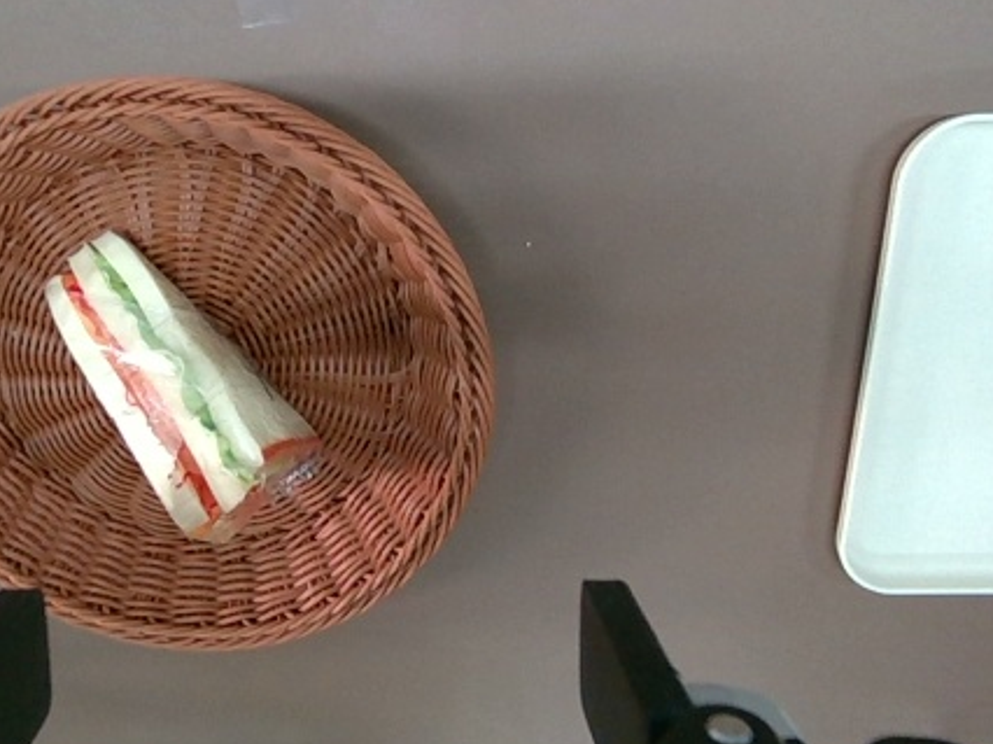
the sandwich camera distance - 15.1 inches
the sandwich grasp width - 2.5 inches
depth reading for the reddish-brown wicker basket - 17.5 inches
